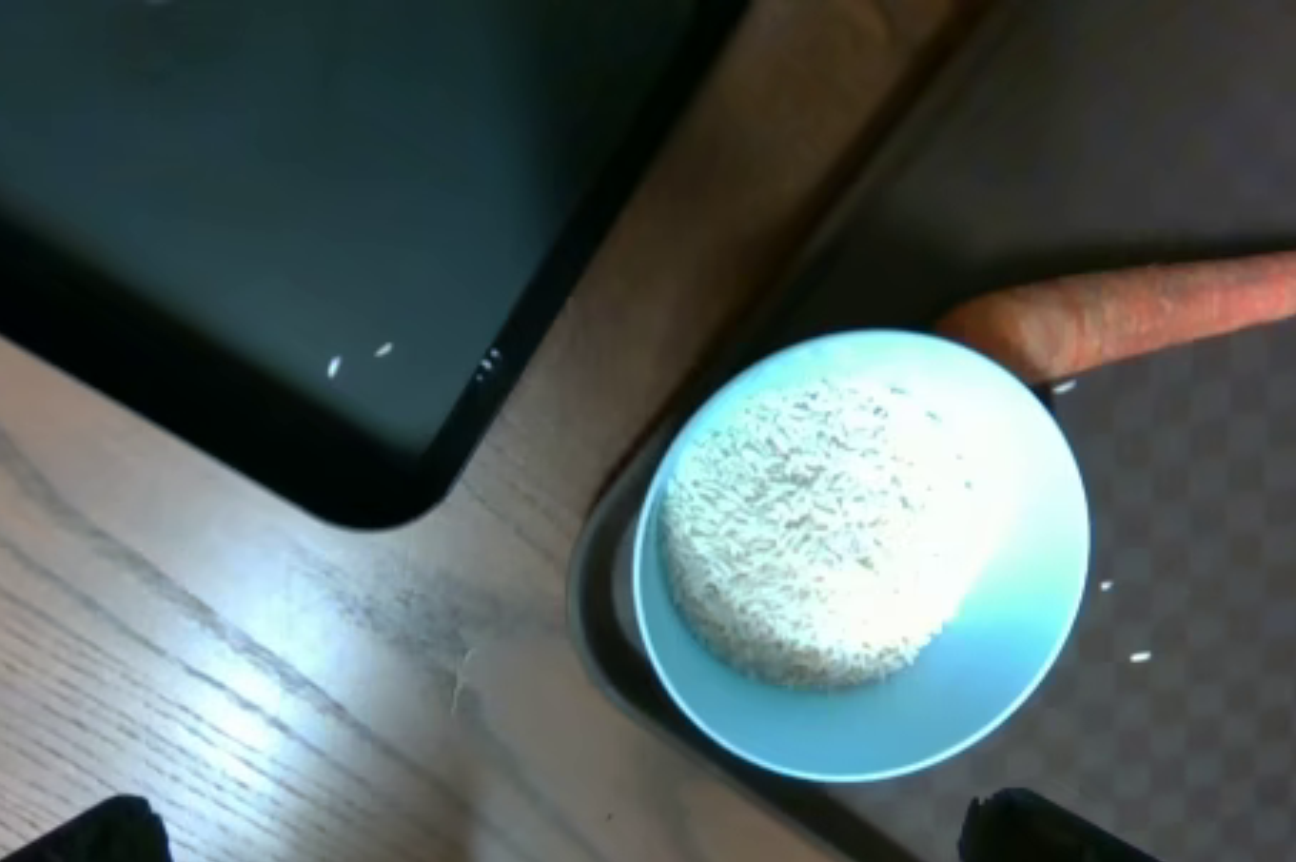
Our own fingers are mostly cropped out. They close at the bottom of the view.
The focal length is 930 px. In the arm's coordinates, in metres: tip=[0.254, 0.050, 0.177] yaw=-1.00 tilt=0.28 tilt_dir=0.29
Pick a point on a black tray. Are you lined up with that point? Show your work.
Black tray: at (1140, 129)
Going straight down, the gripper lands at: (507, 512)
Error right in the picture ≈ 0.181 m
Error up in the picture ≈ 0.114 m
Picture right, in the arm's axes = (cos(yaw), sin(yaw)) = (cos(-1.00), sin(-1.00)) = (0.540, -0.841)
Picture up, in the arm's axes = (-sin(yaw), cos(yaw)) = (0.841, 0.540)
Move = error right × picture right + error up × picture up = 0.181 × (0.540, -0.841) + 0.114 × (0.841, 0.540) = (0.194, -0.091) m
New position = tip + move = (0.254, 0.050) + (0.194, -0.091) = (0.448, -0.041) m
Distance to move = √(0.194² + (-0.091)²) = 0.214 m
Lined up (within 0.02 m)? 0.214 ≥ 0.02, so no
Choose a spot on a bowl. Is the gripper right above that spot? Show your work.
Bowl: at (869, 732)
Going straight down, the gripper lands at: (507, 512)
Error right in the picture ≈ 0.102 m
Error up in the picture ≈ -0.057 m
Picture right, in the arm's axes = (cos(yaw), sin(yaw)) = (cos(-1.00), sin(-1.00)) = (0.540, -0.841)
Picture up, in the arm's axes = (-sin(yaw), cos(yaw)) = (0.841, 0.540)
Move = error right × picture right + error up × picture up = 0.102 × (0.540, -0.841) + (-0.057) × (0.841, 0.540) = (0.007, -0.117) m
New position = tip + move = (0.254, 0.050) + (0.007, -0.117) = (0.261, -0.067) m
Distance to move = √(0.007² + (-0.117)²) = 0.117 m
Lined up (within 0.02 m)? 0.117 ≥ 0.02, so no
